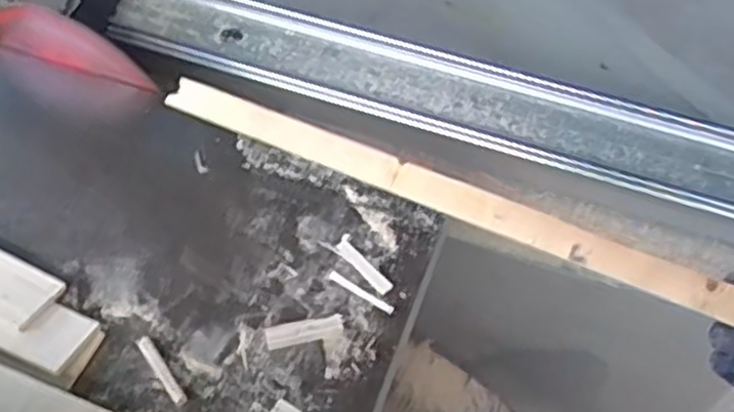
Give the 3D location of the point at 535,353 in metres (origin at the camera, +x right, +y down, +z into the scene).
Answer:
(0.265, 0.232, 1.198)

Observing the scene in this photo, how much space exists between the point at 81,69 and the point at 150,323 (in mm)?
361

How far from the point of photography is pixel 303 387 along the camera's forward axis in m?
0.661

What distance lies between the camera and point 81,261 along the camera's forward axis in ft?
2.373

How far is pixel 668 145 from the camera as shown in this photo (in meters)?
0.986

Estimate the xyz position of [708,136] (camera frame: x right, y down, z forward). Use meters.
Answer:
(0.442, -0.089, 0.984)

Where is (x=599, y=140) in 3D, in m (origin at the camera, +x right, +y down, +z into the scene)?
(0.300, -0.084, 0.982)

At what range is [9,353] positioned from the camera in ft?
2.113

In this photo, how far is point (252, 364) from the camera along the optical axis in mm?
672

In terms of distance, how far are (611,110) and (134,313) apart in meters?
0.654

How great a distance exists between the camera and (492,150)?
0.964m

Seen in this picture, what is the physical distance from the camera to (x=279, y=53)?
105.4cm

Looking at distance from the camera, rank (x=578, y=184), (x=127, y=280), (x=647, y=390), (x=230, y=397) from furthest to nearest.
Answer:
1. (x=647, y=390)
2. (x=578, y=184)
3. (x=127, y=280)
4. (x=230, y=397)

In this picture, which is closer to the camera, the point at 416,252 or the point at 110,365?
the point at 110,365

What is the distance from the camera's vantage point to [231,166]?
801 millimetres

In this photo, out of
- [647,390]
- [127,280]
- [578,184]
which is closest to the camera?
[127,280]

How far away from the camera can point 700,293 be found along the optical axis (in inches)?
16.61

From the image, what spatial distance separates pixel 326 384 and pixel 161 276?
0.192 m

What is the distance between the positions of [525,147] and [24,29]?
2.001 ft

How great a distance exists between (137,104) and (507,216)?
1.757 feet

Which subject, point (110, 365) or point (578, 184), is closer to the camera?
point (110, 365)

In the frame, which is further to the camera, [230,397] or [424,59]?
[424,59]

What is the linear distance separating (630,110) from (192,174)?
574 mm
